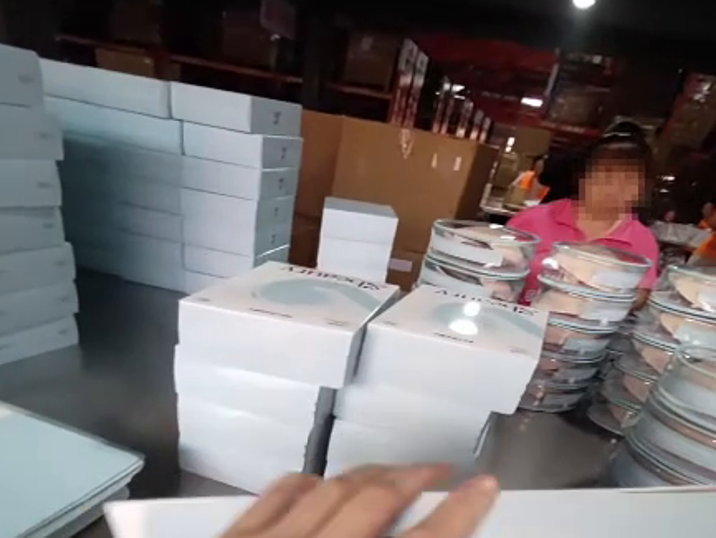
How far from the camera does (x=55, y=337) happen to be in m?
0.814

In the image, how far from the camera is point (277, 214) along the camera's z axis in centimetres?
110.2

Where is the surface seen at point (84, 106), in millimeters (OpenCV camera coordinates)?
(-444, -332, 1055)

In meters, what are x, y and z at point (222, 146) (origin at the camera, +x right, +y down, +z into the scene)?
(-0.216, -0.251, 1.001)

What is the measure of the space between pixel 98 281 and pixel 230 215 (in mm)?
415

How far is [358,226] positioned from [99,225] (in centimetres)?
53.9

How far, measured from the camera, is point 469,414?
1.337 ft

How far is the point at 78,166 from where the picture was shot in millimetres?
1137

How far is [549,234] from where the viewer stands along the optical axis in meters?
1.400

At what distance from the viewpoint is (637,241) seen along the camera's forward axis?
1.375 metres

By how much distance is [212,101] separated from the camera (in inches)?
38.48

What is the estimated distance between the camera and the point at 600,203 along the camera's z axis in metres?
1.240

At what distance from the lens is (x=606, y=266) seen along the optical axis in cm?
68.1

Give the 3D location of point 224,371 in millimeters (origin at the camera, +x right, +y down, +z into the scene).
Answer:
(-112, 115, 445)
